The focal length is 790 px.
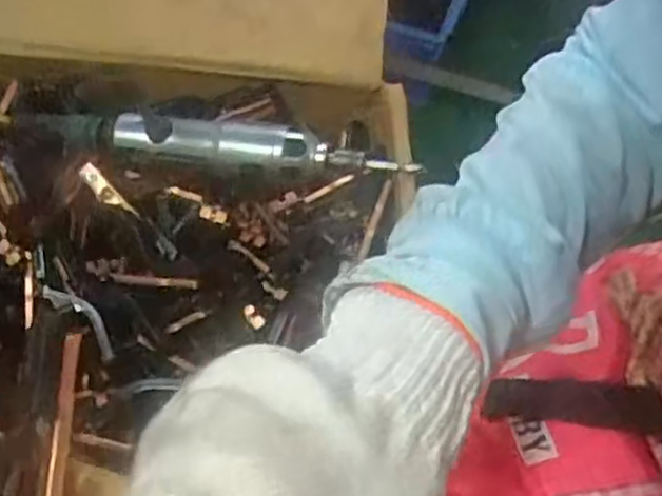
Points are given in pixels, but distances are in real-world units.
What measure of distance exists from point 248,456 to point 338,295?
9.4cm

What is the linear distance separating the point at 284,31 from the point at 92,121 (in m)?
0.178

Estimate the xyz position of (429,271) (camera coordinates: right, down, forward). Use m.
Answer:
(0.034, 0.008, 0.286)

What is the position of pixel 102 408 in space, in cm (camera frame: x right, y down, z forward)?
(-15.5, 10.9, 52.2)

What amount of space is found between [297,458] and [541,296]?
0.125 m

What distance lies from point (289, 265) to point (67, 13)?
0.251 meters

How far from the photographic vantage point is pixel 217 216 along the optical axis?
0.578m

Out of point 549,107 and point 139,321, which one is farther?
point 139,321

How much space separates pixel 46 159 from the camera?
58.0 centimetres

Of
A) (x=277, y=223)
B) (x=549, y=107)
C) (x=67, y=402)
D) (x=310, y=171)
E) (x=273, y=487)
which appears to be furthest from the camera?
(x=277, y=223)

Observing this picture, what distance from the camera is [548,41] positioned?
166.4 cm

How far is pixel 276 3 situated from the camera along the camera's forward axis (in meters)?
0.646

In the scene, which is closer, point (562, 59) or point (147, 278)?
point (562, 59)

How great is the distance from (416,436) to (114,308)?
36.5cm

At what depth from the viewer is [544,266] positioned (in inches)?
11.62

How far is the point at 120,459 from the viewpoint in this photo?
20.19 inches

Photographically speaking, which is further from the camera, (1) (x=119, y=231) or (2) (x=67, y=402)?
(1) (x=119, y=231)

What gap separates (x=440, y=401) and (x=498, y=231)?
0.072 metres

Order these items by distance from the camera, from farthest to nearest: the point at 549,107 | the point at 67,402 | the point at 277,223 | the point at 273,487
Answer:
the point at 277,223 > the point at 549,107 > the point at 67,402 > the point at 273,487

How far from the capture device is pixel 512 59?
5.443ft

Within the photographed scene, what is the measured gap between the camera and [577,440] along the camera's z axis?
0.401m

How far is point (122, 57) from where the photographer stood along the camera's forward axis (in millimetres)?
593

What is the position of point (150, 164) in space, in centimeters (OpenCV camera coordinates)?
(-13.4, -6.2, 57.1)
